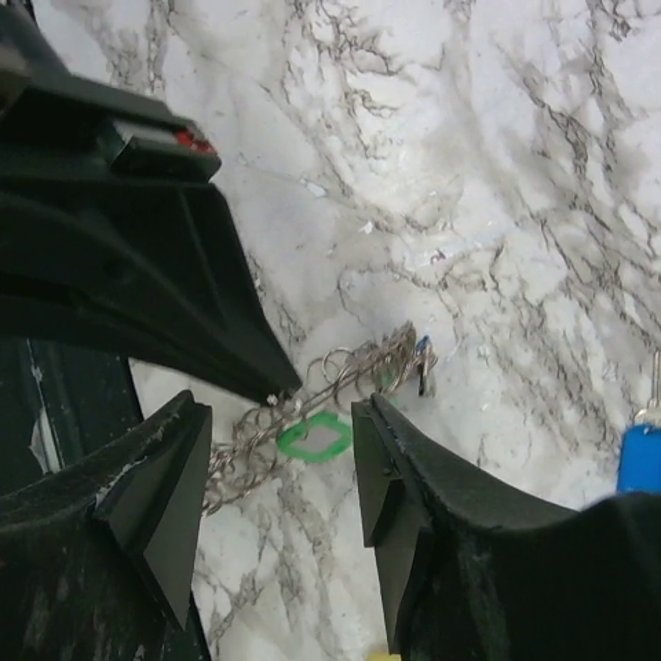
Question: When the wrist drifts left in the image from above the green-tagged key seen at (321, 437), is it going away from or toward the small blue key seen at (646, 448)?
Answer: Away from.

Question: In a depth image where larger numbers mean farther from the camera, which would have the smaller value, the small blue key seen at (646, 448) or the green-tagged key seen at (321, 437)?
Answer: The green-tagged key.

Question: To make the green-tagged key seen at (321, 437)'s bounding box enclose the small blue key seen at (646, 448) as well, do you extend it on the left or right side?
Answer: Right.

